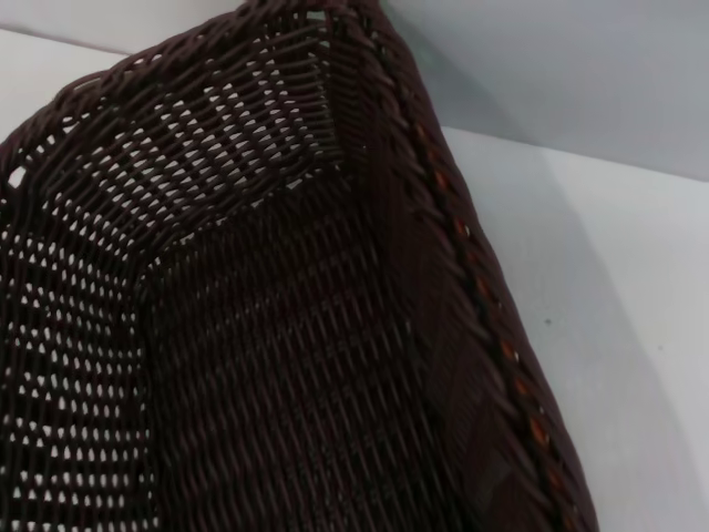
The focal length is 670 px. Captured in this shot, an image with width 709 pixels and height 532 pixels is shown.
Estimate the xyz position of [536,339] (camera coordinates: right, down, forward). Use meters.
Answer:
(0.074, 0.030, 0.284)

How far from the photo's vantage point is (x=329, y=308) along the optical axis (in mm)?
323

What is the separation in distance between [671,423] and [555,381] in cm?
4.4

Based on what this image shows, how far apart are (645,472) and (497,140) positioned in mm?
167

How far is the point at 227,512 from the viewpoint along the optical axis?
29.3cm

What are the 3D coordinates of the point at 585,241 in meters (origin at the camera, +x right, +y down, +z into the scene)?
(0.098, -0.012, 0.296)

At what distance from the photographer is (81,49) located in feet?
1.689

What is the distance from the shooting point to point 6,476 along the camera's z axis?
0.833 ft

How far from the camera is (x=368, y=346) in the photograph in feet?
1.005

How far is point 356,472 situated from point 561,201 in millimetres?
152

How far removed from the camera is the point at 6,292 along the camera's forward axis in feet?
0.963

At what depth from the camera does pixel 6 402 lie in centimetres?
27.0

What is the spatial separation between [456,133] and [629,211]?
0.095 meters

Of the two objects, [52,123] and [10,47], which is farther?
[10,47]

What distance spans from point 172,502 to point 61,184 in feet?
0.515

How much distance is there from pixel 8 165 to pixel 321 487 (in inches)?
7.82

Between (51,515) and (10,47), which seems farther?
(10,47)

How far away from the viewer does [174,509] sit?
303mm

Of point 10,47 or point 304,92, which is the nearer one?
point 304,92

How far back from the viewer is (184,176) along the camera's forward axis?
35.0 cm

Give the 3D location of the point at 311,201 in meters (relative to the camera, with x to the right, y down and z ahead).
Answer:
(-0.027, -0.036, 0.360)
